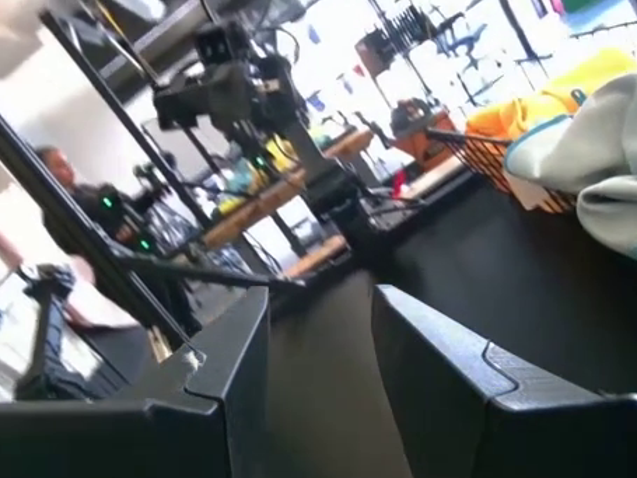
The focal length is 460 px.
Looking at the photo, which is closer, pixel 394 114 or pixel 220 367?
pixel 220 367

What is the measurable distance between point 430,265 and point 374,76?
11.948 feet

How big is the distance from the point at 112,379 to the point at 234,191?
6.615 ft

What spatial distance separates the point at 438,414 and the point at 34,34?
4.450m

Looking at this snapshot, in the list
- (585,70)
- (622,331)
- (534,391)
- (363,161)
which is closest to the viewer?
(534,391)

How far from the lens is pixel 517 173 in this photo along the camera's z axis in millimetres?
326

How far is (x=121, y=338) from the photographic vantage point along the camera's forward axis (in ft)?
11.236

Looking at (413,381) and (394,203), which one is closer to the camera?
(413,381)

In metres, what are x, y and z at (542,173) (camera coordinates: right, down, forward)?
(0.142, -0.042, 0.298)

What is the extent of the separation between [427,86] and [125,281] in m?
3.723

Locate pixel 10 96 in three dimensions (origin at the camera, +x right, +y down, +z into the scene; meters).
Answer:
(-2.507, -1.163, 3.516)

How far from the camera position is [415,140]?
9.896ft

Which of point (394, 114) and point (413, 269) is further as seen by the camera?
point (394, 114)

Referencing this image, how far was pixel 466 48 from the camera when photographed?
3.866m

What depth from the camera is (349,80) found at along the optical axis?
4002 millimetres

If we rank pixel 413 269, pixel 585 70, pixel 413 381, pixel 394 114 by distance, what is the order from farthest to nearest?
pixel 394 114, pixel 413 269, pixel 585 70, pixel 413 381

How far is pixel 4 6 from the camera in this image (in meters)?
3.184

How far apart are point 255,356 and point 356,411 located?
40.8 centimetres

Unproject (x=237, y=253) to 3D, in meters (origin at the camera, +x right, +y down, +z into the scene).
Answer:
(-0.327, 0.056, 1.822)

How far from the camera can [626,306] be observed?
370 millimetres

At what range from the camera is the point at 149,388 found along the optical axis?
0.196ft

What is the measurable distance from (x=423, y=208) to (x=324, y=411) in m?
0.371

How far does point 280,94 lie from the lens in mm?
486
